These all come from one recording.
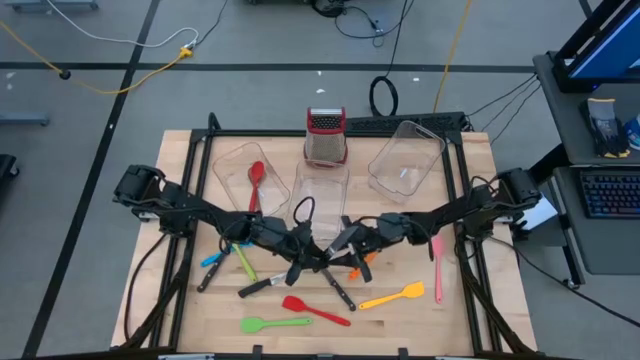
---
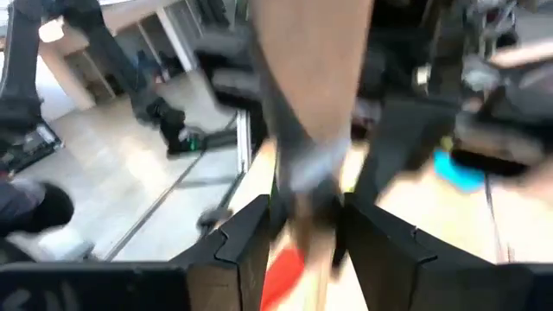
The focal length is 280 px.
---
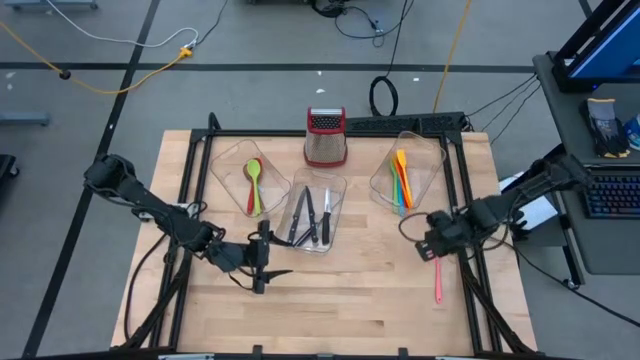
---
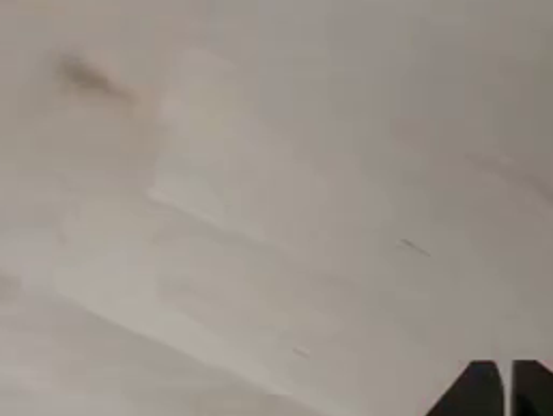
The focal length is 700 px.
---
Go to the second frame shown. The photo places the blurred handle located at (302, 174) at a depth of 86 mm.
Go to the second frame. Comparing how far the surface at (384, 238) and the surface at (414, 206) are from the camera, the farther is the surface at (414, 206).
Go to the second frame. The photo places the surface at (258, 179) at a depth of 435 mm.
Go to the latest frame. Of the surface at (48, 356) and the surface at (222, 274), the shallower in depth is the surface at (222, 274).
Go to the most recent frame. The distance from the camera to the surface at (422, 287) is 196 mm.
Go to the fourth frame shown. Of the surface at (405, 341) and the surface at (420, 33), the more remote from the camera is the surface at (405, 341).
